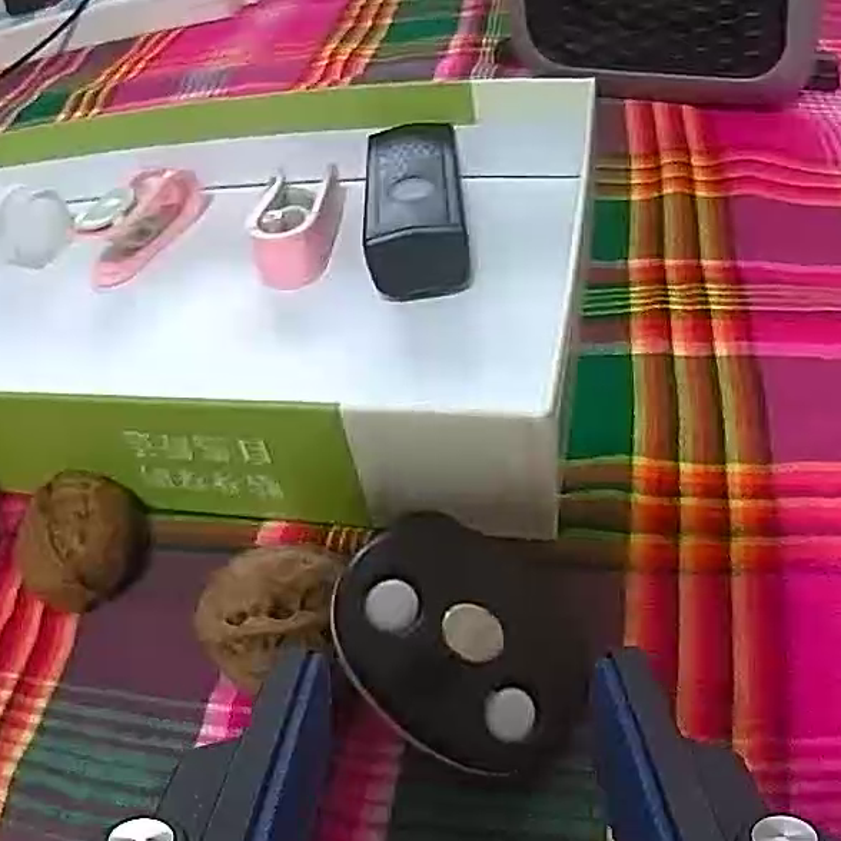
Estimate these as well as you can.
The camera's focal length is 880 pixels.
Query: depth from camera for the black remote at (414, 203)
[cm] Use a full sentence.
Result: From where the picture was taken, the black remote at (414, 203) is about 22.7 cm away.
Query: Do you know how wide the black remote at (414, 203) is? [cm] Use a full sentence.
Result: The real width of the black remote at (414, 203) is roughly 2.6 cm.
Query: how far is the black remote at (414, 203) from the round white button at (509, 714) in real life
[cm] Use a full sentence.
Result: The 3D distance between the round white button at (509, 714) and the black remote at (414, 203) comes to 14.1 cm.
